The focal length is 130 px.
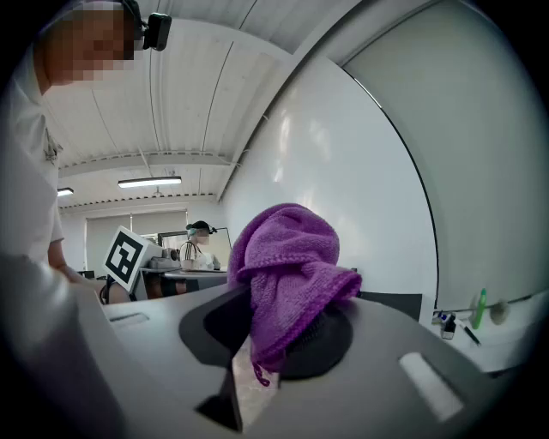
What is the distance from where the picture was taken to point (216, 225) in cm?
399.1

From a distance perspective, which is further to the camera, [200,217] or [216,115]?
[200,217]

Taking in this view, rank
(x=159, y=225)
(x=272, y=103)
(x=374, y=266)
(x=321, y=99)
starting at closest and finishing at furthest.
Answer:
(x=374, y=266), (x=321, y=99), (x=272, y=103), (x=159, y=225)

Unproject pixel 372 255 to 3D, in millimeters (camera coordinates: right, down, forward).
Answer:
(639, 253, 709)

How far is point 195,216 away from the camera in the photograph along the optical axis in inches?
149.72

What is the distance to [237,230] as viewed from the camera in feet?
10.156

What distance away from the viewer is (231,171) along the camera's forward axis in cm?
266.3

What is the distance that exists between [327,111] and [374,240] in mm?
1041

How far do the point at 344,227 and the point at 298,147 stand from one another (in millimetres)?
859

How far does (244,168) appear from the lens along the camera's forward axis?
2370 mm

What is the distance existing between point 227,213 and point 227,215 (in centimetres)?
5.9

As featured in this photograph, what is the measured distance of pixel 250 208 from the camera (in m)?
2.241

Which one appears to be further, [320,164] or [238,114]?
[238,114]

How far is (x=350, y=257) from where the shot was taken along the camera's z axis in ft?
2.778

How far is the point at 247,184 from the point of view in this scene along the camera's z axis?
7.552ft

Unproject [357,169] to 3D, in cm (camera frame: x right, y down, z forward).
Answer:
(54.7, -31.8, 74.6)

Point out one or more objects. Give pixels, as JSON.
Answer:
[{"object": "cloth", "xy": [287, 274]}]

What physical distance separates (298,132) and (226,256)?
3621 mm
